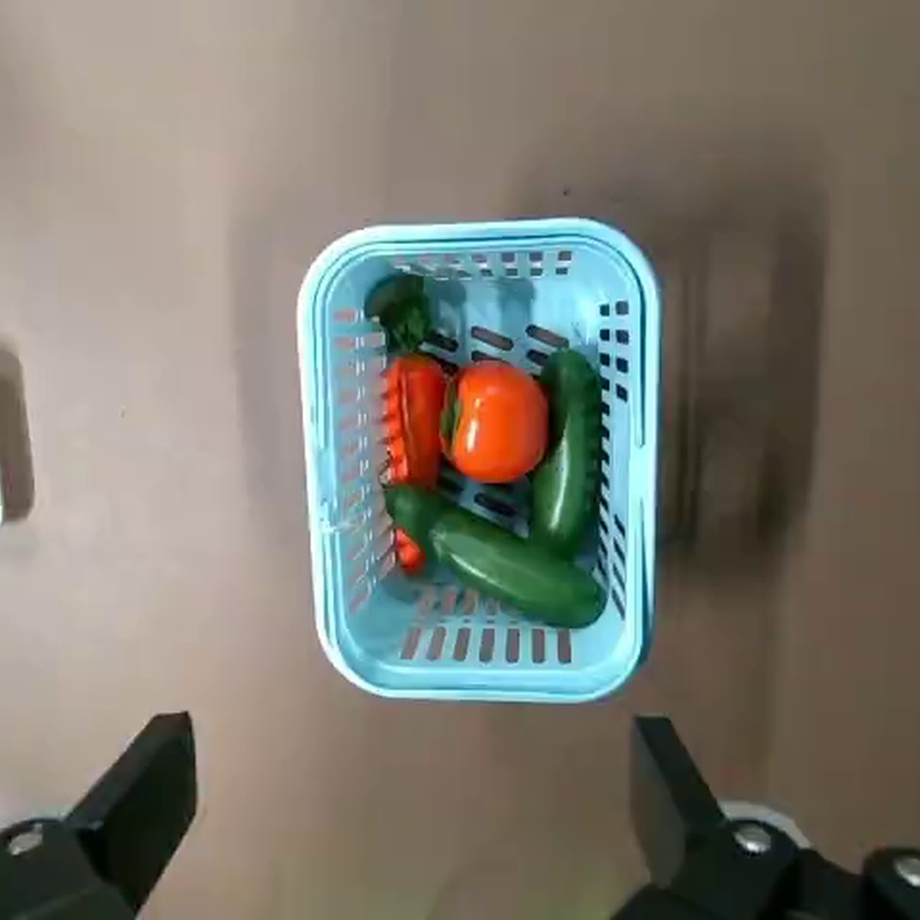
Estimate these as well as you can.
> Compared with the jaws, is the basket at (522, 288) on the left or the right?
Right.
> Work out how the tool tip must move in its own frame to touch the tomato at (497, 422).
Right 1.3 inches, then up 1.7 inches, then forward 13.5 inches.
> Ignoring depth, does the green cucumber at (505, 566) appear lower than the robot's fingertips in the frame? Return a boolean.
False.
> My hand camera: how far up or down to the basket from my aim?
Up 5.4 inches.
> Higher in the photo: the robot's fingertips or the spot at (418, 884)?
The robot's fingertips.
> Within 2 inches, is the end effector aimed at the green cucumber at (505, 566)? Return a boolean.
False
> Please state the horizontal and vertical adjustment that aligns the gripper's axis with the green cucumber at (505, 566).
Right 1.5 inches, then down 2.1 inches.
